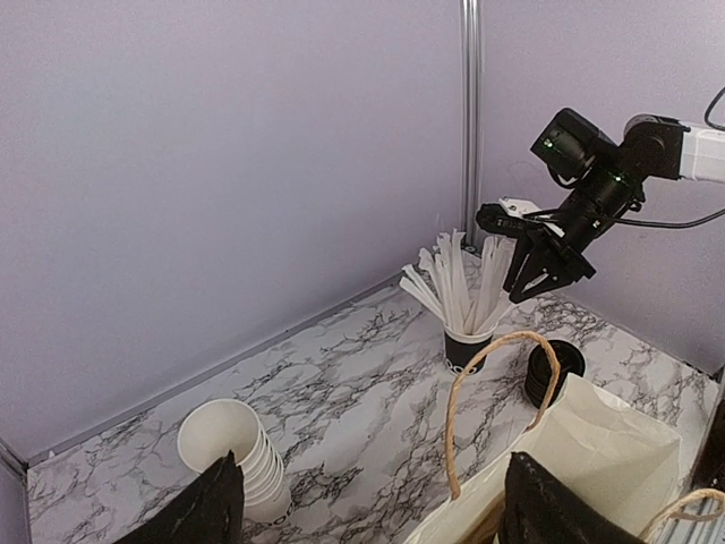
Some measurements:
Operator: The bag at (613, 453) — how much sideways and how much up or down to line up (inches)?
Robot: right 7.9 in, down 5.9 in
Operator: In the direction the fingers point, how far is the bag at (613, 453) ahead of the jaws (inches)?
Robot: 4.2 in
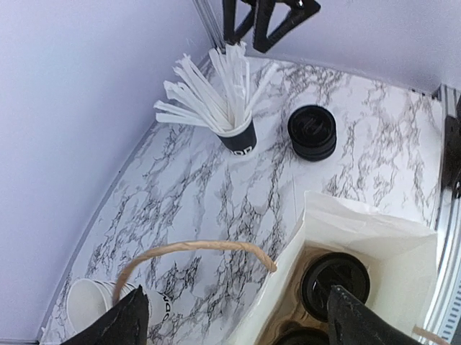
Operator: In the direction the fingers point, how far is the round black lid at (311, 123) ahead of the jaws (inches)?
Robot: 14.7 in
